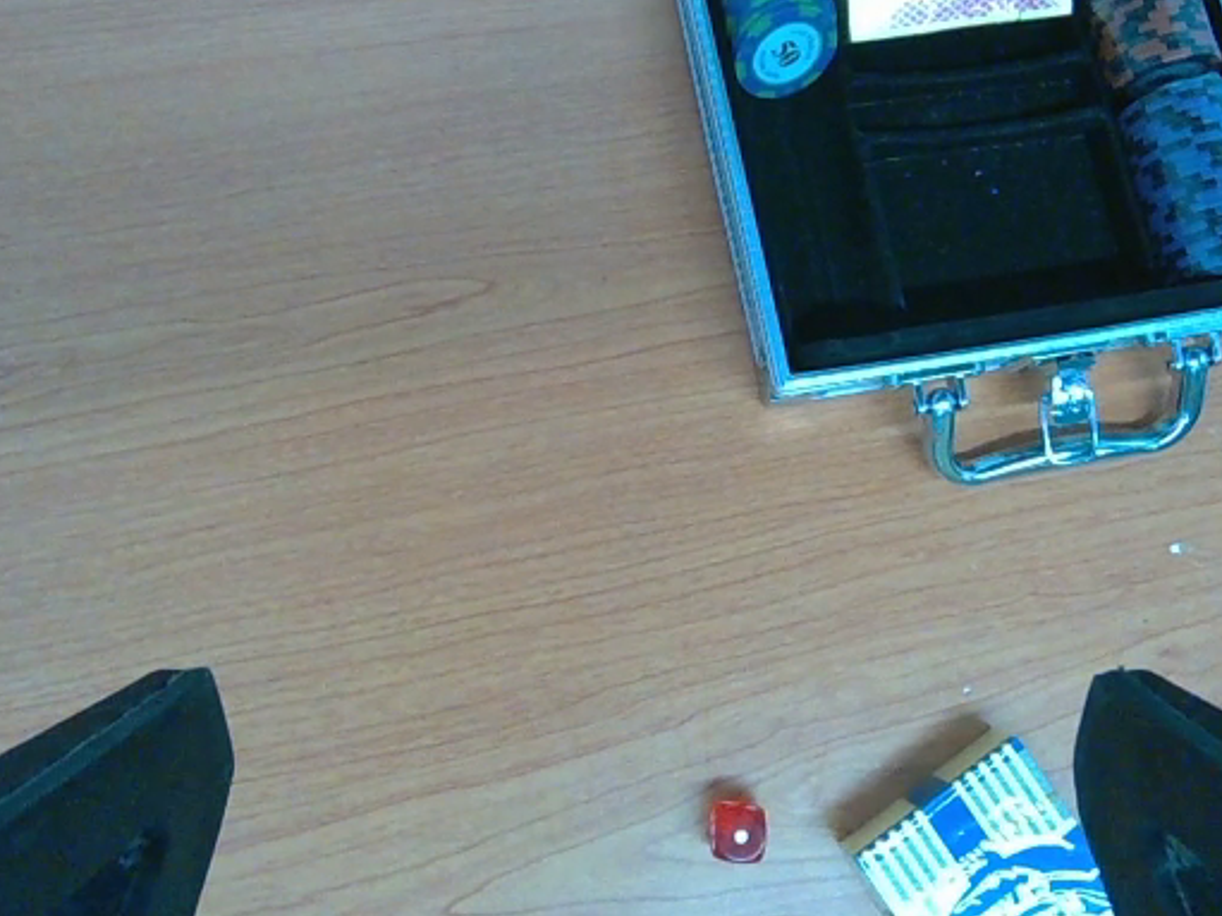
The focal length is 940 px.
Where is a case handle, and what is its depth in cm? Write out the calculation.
Pixel: (1077, 438)
Opposite edges: (1066, 360), (1083, 461)
Apparent size = √((1083 - 1066)² + (461 - 360)²) = 102 px
Actual size ≈ 3.7 cm
Distance from the camera = focal length · actual size / apparent size = 940 · 3.7 / 102 = 34.1 cm
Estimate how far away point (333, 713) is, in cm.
30.4
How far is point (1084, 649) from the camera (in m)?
0.324
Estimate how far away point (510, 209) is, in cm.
35.0
